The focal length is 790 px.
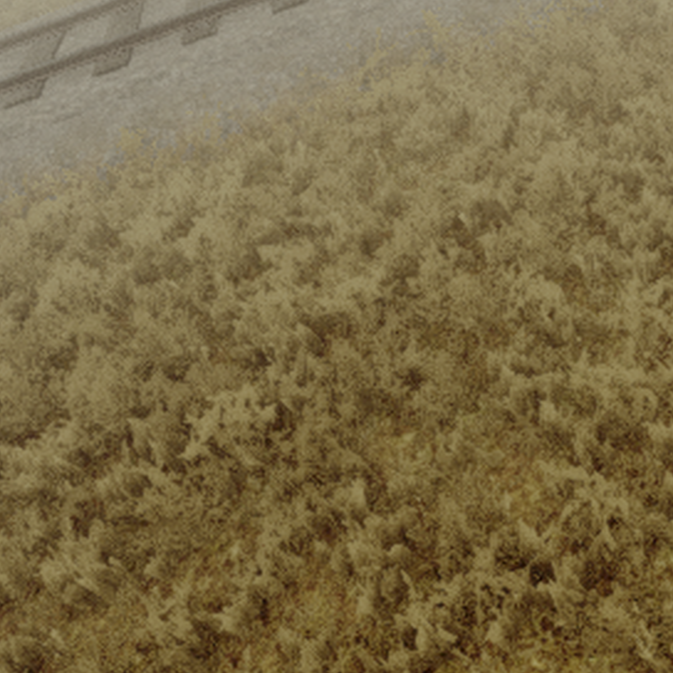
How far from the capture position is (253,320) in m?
6.45

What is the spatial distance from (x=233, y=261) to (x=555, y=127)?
3042 millimetres

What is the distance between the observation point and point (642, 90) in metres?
6.47

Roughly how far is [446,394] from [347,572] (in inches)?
49.2

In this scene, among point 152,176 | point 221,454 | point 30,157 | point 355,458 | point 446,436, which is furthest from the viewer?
point 30,157

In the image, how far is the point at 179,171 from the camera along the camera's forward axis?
27.4 feet

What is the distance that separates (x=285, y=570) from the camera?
214 inches

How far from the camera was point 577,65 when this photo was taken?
7.47 metres

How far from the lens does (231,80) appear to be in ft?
29.2

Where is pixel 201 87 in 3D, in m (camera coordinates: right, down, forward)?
(-1.59, -2.94, 9.02)

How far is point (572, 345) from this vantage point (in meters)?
5.40

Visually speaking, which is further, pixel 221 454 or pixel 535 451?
pixel 221 454

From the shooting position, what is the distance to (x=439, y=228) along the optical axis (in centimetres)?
653

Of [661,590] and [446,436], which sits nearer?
[661,590]

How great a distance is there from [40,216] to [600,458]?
6.00 meters

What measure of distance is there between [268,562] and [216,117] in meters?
5.28

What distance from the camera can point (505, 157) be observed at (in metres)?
6.57

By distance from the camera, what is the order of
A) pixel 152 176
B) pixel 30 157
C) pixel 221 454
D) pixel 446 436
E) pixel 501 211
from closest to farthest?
pixel 446 436, pixel 221 454, pixel 501 211, pixel 152 176, pixel 30 157

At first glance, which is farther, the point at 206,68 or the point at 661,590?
the point at 206,68

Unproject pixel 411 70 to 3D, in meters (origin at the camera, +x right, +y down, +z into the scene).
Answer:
(0.74, -2.62, 7.40)

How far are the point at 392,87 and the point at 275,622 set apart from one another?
15.6ft

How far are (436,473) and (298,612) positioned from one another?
115cm

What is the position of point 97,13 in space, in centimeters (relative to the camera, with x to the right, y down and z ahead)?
(-354, -477, 1113)
